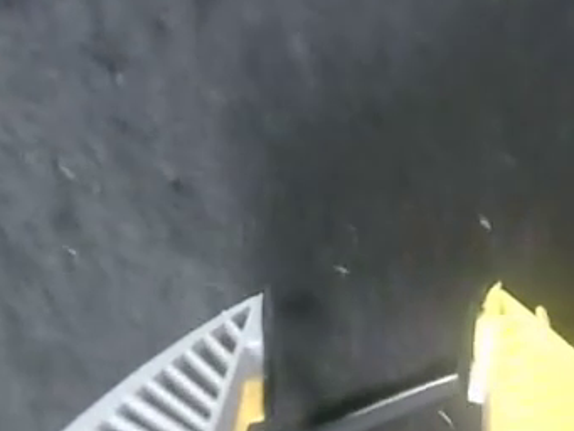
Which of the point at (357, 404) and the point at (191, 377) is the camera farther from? point at (357, 404)
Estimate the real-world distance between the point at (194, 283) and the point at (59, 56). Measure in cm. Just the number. 4.1
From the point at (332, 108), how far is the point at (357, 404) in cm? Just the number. 5.3
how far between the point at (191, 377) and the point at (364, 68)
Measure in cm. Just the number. 5.1
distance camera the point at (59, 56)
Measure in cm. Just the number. 11.6
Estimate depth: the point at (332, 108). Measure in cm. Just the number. 11.7
